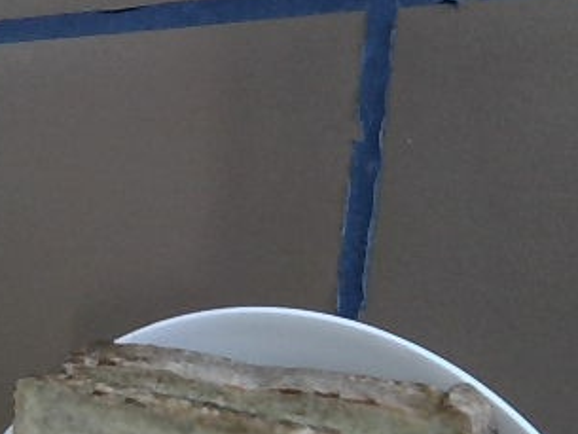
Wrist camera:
Am I right that the spot at <144, 364> is closer to the camera than the spot at <186, 199>, or not?
Options: No | Yes
Yes
Am I right that the spot at <338, 241> is closer to the camera than the spot at <40, 137>, or not?
Options: No | Yes
Yes
From where this photo was taken, how far away is the spot at <129, 254>?
Options: 0.458 m | 0.291 m
0.291 m
What's the depth to the spot at <364, 35>?
Options: 0.282 m | 0.136 m
0.282 m
What's the depth to the spot at <550, 35>?
Options: 0.262 m | 0.172 m | 0.113 m
0.262 m
Please estimate how far the spot at <129, 254> lies from the spot at <338, 241>.
Options: 0.146 m | 0.072 m | 0.294 m
0.072 m
I'm wondering how far the spot at <186, 199> is from the spot at <144, 364>.
Options: 0.124 m | 0.196 m | 0.050 m | 0.079 m
0.079 m
